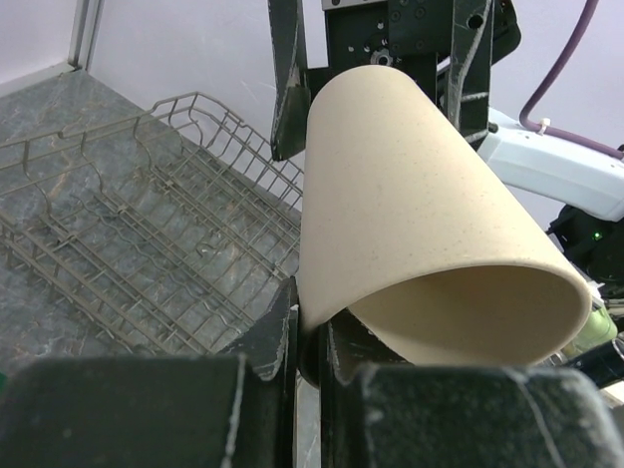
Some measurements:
Question: What depth does the camera see pixel [107, 406] at?
Answer: About 3.2cm.

Question: Can you tell how far pixel [554, 108] is from the camera?
Answer: About 63.6cm.

Question: Along the viewing direction, how far away is pixel [603, 97]?
Answer: About 61.3cm.

Question: What distance separates pixel [301, 171] from the camera?
Answer: About 77.3cm.

Question: What is the true 3D distance from pixel [603, 97] to pixel [580, 166]?
Answer: About 35.5cm.

Question: Depth of pixel [506, 145] from the viewer?
Answer: About 35.9cm.

Question: How much is the distance from pixel [554, 108] to pixel [107, 406]?
Answer: About 76.6cm.

